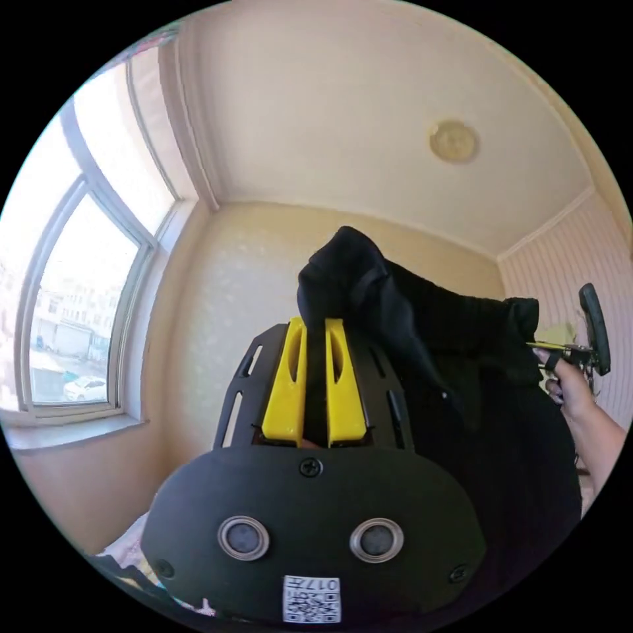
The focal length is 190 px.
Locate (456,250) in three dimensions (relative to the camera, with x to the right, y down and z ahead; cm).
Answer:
(178.4, -95.8, 193.2)

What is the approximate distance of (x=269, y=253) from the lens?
5.424 feet

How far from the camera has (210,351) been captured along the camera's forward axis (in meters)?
1.434

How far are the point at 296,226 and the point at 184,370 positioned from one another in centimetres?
173.1

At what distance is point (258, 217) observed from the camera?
1.725m

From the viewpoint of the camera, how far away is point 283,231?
1.709 meters

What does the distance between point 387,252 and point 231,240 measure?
1608 millimetres

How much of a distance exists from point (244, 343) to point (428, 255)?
7.082 feet

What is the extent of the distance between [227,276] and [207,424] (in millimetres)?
1337

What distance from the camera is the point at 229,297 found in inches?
60.60

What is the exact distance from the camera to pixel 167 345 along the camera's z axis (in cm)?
139.1

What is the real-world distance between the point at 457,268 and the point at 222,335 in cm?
270.6

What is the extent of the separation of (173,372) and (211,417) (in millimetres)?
536

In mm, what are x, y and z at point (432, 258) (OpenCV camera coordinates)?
(1322, -758, 1869)

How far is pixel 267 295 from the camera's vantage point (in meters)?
1.579

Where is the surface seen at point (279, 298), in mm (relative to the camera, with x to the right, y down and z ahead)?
(-342, -221, 1586)

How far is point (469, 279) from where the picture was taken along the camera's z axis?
6.228 ft

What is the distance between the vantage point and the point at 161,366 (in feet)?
4.338
